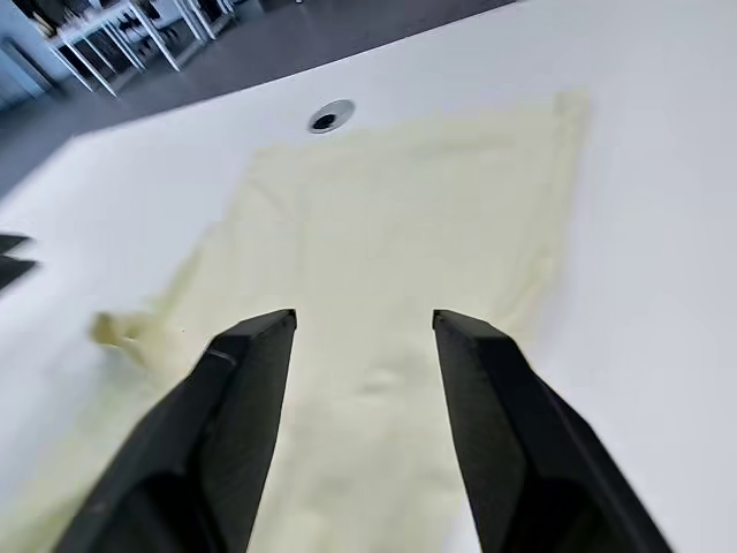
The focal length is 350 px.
depth of the cloth at <379, 230>: 27 cm
3D distance between the cloth at <379, 230> and the surface at <30, 535>: 30 cm
nearest pick (the surface at <30, 535>, the surface at <595, 107>): the surface at <30, 535>
the surface at <569, 203>–the surface at <504, 341> distance: 19 cm
distance camera to the surface at <565, 119>: 27 cm
the surface at <504, 341> range from camera: 7 cm
depth at the surface at <279, 233>: 31 cm
dist the surface at <595, 107> to the surface at <272, 293>: 28 cm
